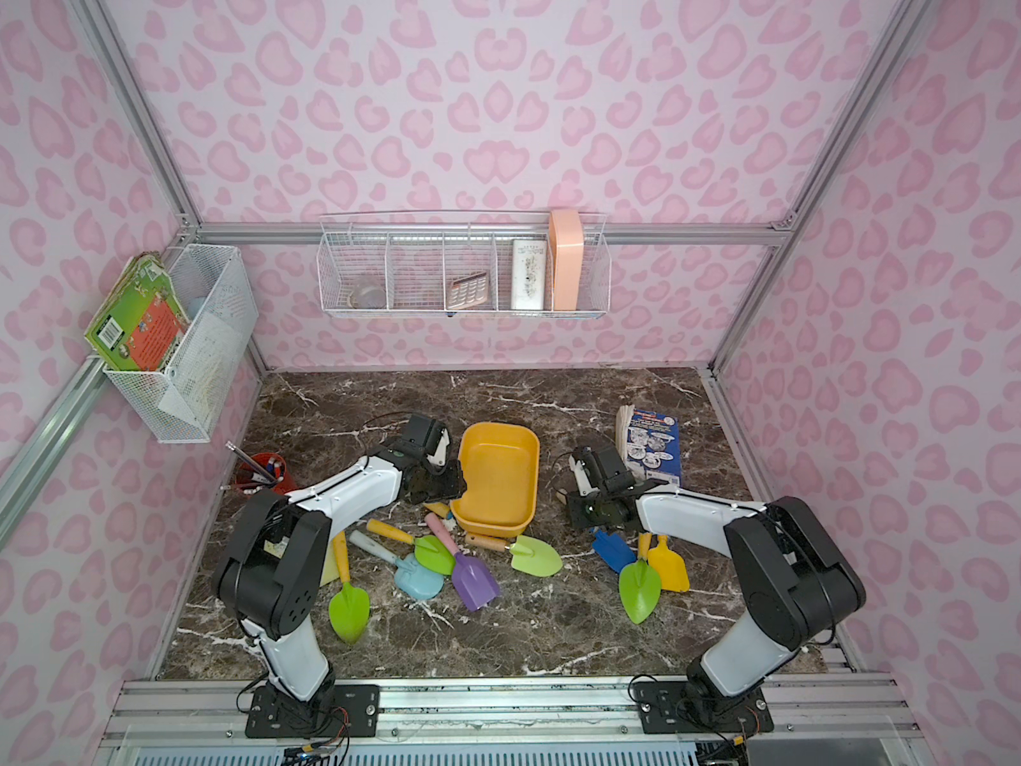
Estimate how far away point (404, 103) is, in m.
0.818
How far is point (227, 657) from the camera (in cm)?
80.9
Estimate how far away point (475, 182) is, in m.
0.922
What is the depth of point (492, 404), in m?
1.164
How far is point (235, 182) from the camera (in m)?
0.906
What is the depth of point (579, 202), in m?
0.951
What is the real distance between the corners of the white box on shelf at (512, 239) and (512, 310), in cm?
13.7
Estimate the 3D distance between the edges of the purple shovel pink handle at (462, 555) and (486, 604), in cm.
9.5
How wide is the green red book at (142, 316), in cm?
15.2
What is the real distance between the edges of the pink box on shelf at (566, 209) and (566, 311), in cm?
18.4
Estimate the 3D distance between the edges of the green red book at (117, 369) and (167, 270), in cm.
18.2
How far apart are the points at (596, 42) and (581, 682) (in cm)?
102.8
